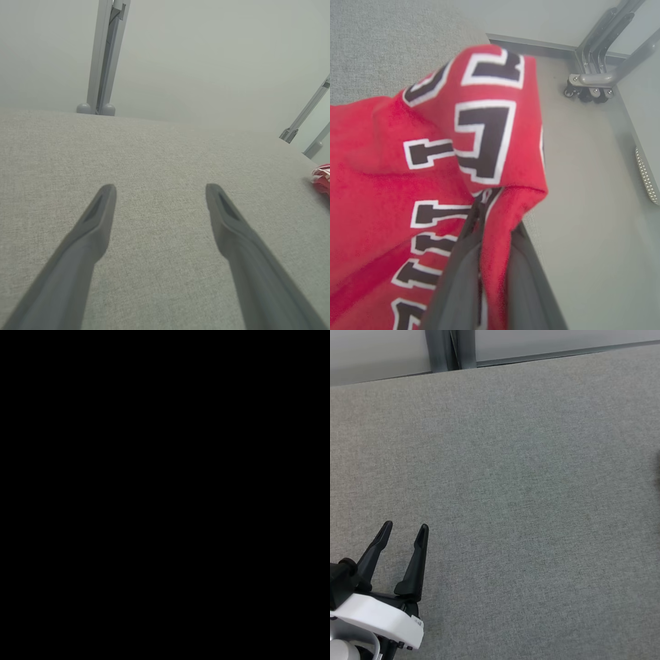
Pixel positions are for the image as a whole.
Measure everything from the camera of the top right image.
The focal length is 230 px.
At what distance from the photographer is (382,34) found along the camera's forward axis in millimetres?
244

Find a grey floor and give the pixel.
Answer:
(600,206)

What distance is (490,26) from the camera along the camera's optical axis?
691mm

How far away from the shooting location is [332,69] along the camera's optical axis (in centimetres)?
20.7

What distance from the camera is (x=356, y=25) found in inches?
9.33

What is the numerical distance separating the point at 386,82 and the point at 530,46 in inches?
27.78

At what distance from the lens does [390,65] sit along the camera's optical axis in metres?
0.23

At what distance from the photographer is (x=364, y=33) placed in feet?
0.78

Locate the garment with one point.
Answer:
(357, 183)

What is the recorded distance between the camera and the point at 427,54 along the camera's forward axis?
255 mm

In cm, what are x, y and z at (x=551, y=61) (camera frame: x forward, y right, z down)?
(80.4, 20.1, -37.0)

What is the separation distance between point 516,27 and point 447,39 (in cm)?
54.6

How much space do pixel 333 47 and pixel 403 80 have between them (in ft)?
0.24

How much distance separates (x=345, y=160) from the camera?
11.5 cm

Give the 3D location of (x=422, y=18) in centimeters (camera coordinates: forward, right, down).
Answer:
(27.7, -9.1, -18.5)
